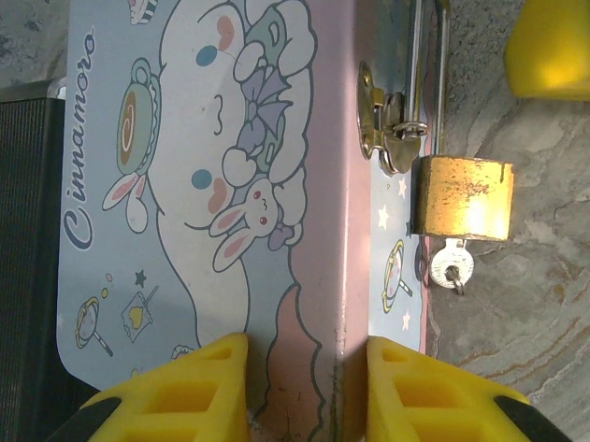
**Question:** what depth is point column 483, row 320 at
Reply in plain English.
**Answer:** 0.127 metres, roughly.

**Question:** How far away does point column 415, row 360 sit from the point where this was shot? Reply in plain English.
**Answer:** 0.075 metres from the camera.

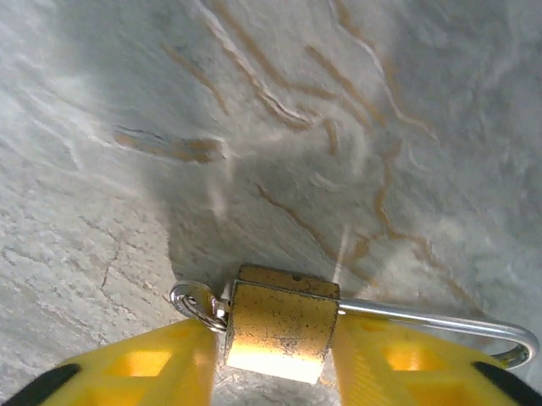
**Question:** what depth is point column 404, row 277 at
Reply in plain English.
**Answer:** 0.088 metres, roughly.

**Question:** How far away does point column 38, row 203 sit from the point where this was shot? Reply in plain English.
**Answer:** 0.081 metres from the camera.

